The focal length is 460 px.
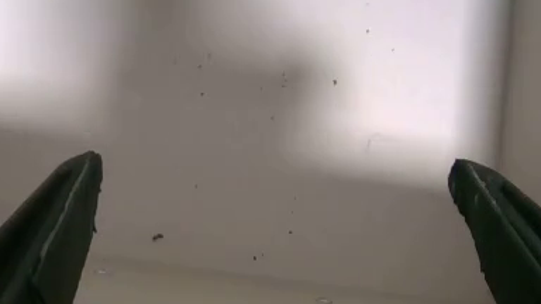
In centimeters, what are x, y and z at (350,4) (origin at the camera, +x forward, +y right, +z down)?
(29.0, 4.8, -9.0)

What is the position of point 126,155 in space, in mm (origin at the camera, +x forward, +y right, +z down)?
(265, -85, 2)

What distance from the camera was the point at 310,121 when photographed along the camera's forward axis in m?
0.280

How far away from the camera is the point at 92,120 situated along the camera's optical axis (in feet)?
0.869

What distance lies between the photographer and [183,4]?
279 mm

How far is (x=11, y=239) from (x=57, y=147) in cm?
19.2

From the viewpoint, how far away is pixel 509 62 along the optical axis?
273 mm

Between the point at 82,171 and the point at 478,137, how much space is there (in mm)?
242

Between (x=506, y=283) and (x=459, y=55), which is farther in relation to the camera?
(x=459, y=55)

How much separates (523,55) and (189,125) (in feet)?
0.624

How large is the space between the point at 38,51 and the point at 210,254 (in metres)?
0.155

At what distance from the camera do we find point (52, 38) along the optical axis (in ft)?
0.873

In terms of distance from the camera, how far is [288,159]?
0.276m

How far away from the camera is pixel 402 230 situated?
27.8 cm

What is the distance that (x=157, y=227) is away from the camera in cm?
26.3

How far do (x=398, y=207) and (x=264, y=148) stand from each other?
0.088 m

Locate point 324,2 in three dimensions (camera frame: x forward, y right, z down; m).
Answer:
(0.289, 0.033, -0.091)

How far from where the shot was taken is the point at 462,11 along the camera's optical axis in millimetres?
297

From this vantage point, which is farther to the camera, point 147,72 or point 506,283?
point 147,72

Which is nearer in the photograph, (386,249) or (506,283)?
(506,283)

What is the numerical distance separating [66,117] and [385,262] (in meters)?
0.206
